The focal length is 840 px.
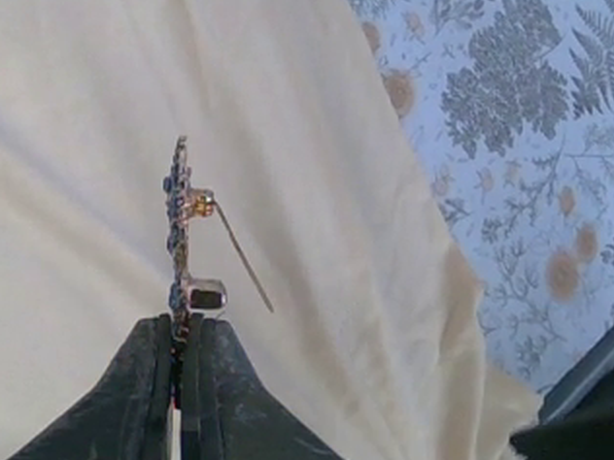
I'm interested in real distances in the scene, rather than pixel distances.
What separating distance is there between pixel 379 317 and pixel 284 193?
3.91 inches

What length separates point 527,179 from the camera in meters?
0.61

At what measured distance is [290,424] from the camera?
3.69 inches

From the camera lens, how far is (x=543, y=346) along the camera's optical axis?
0.61 metres

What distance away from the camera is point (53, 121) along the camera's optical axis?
37.2 cm

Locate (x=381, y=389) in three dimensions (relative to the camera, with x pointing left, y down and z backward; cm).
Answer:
(-4.2, 9.4, -50.1)

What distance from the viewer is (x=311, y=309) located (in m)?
0.47

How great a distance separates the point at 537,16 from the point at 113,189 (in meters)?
0.38

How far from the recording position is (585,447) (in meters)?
0.38

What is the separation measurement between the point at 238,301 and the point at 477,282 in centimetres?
19.5

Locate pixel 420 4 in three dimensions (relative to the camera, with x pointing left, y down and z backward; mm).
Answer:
(-71, -144, -547)

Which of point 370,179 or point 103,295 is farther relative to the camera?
point 370,179

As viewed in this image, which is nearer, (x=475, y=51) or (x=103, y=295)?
(x=103, y=295)

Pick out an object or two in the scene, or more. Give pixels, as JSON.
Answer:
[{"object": "tiny silvery brooch", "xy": [177, 224]}]

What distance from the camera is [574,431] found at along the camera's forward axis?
38.5 cm

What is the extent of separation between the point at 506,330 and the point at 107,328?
0.30 meters

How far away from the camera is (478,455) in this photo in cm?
55.6

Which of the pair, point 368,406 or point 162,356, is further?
point 368,406
